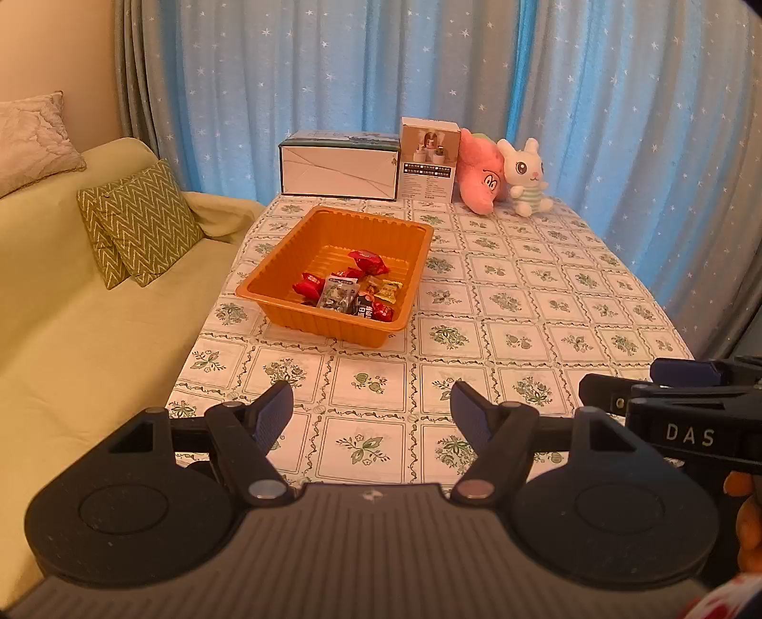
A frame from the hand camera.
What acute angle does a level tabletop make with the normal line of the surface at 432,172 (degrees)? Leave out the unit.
2
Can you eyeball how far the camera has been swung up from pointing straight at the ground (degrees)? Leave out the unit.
49
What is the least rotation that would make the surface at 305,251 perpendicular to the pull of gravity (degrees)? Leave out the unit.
75
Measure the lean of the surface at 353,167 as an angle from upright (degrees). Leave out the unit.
4
